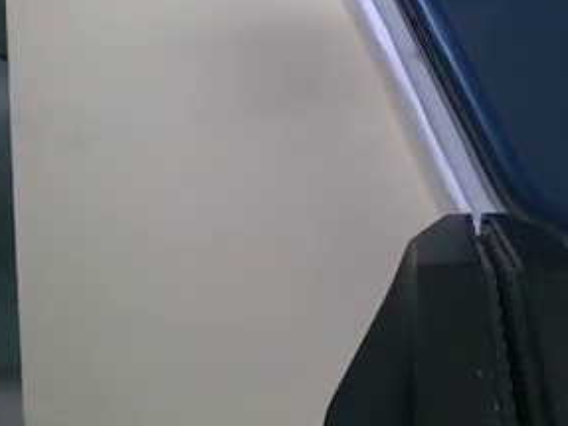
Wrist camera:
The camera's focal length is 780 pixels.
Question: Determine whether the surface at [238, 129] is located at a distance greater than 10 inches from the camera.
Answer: No

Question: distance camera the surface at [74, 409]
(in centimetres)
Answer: Approximately 13 centimetres

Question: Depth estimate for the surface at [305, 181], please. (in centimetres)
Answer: Approximately 13 centimetres

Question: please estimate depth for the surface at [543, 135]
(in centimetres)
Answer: Approximately 11 centimetres

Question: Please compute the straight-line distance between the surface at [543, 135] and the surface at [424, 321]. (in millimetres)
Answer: Approximately 56 millimetres

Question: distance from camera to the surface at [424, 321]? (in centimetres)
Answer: Approximately 7 centimetres

